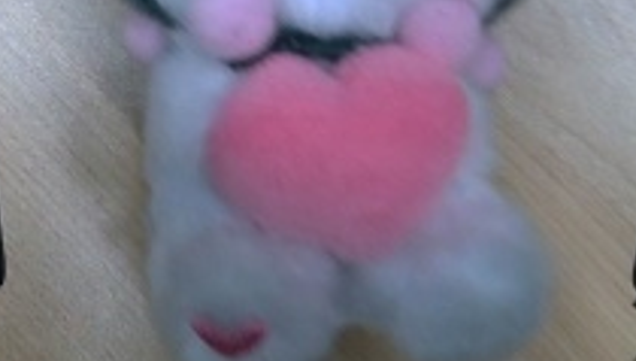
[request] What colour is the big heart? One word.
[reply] Pink
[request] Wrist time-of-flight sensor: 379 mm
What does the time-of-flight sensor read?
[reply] 379 mm
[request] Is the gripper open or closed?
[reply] It looks wide open.
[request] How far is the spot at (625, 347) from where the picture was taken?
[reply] 13.6 cm.
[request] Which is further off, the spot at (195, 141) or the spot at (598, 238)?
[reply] The spot at (598, 238).
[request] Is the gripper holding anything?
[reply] No, the gripper doesn't appear to be holding or touching anything.
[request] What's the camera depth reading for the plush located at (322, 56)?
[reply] 8.4 cm.
